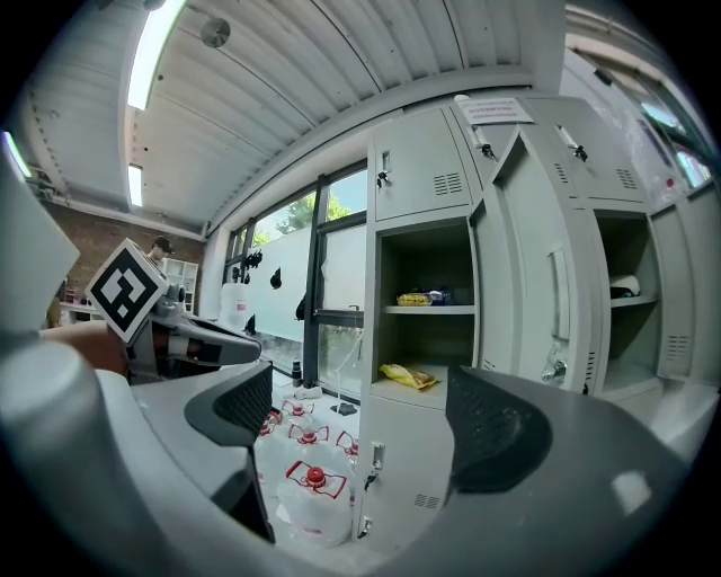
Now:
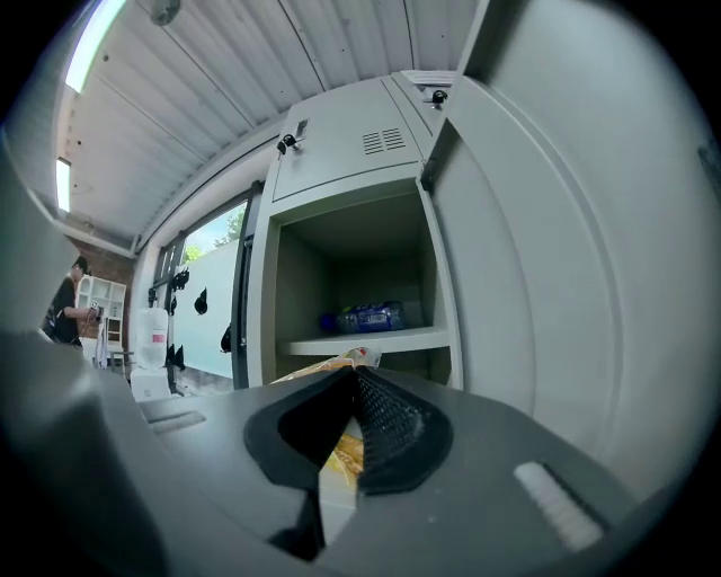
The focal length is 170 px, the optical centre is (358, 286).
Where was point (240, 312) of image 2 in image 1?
[314, 288]
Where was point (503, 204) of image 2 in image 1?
[495, 254]
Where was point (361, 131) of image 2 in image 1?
[432, 172]
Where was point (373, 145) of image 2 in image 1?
[441, 188]
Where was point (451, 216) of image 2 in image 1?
[482, 246]
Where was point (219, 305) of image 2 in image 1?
[292, 282]
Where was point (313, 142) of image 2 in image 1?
[398, 176]
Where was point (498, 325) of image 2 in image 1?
[493, 301]
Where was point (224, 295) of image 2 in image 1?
[298, 274]
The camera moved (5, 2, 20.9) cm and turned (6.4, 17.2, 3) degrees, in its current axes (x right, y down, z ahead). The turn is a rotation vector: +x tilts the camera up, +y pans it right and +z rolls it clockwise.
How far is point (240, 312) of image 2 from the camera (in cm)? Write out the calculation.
In image 1: (314, 288)
Lens distortion: too large to triangulate
Estimated depth ~ 108.9 cm
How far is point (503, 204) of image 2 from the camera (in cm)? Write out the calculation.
In image 1: (495, 254)
Lens distortion: too large to triangulate
Estimated depth ~ 8.2 cm
